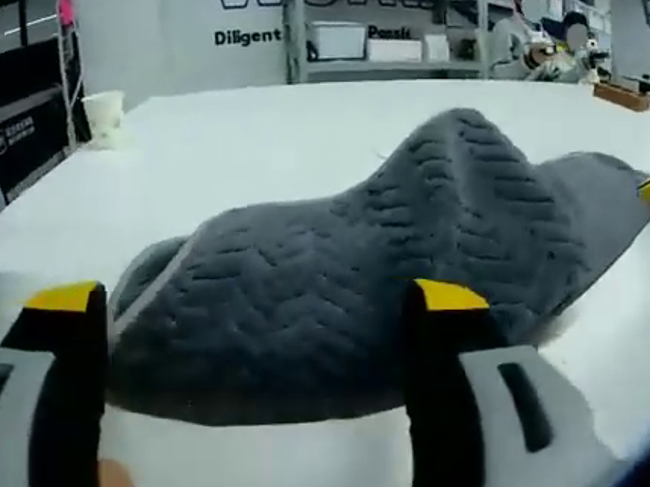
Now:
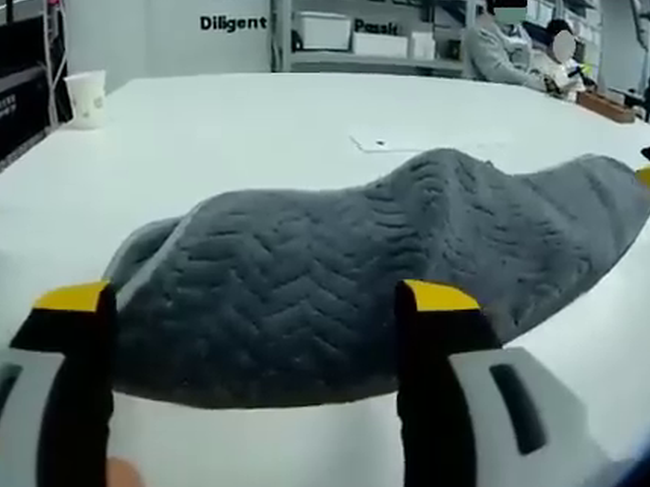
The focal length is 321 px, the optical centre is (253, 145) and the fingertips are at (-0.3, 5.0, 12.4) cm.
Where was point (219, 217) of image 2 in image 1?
[224, 236]
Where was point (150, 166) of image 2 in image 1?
[170, 184]
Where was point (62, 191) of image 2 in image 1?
[82, 212]
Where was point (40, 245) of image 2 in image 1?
[59, 265]
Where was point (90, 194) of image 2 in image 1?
[109, 215]
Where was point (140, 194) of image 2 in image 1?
[159, 213]
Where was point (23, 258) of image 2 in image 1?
[40, 278]
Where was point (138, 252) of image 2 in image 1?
[143, 273]
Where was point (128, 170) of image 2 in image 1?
[147, 189]
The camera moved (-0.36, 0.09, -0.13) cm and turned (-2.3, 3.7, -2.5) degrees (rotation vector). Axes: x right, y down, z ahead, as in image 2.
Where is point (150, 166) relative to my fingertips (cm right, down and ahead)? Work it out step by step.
Match in image 1: (170, 184)
Lens distortion: small
Corrected for the turn = (170, 184) rotated by (2.3, -3.7, 2.5) degrees = (146, 167)
Parallax in x = 146 - 150 = -4 px, too small to triangulate
Estimated depth ≈ 33.9 cm
Right of the camera ≈ -11.2 cm
Down from the camera ≈ 2.3 cm
Offset = (right, down, depth) - fingertips = (-11.2, 2.3, 33.9) - (-0.3, 5.0, 12.4) = (-10.9, -2.7, 21.5) cm
If I closed now, would that point be between the fingertips? no
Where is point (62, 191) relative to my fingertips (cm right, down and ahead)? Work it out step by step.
Match in image 1: (82, 212)
Lens distortion: too large to triangulate
Estimated depth ≈ 28.0 cm
Right of the camera ≈ -19.2 cm
Down from the camera ≈ 4.7 cm
Offset = (right, down, depth) - fingertips = (-19.2, 4.7, 28.0) - (-0.3, 5.0, 12.4) = (-18.9, -0.3, 15.6) cm
If I closed now, would that point be between the fingertips? no
